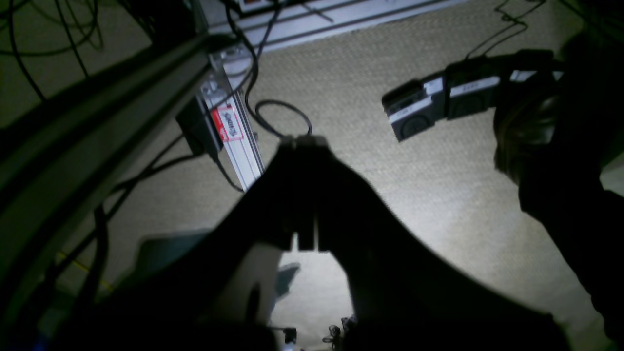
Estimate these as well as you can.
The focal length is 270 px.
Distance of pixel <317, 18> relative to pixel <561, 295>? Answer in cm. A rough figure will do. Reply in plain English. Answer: The 3D distance between pixel <561, 295> and pixel <317, 18> comes to 160 centimetres.
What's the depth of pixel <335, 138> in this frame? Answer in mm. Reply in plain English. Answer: Relative to the camera, pixel <335, 138> sits at a depth of 706 millimetres.
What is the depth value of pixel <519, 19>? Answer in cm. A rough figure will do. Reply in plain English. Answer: Pixel <519, 19> sits 59 centimetres from the camera.
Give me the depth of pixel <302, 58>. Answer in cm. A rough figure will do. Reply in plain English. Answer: The camera is separated from pixel <302, 58> by 60 centimetres.
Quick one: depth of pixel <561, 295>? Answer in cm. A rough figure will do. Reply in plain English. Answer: From the viewpoint of this photo, pixel <561, 295> is 122 centimetres away.
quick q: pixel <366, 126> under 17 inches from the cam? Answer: no
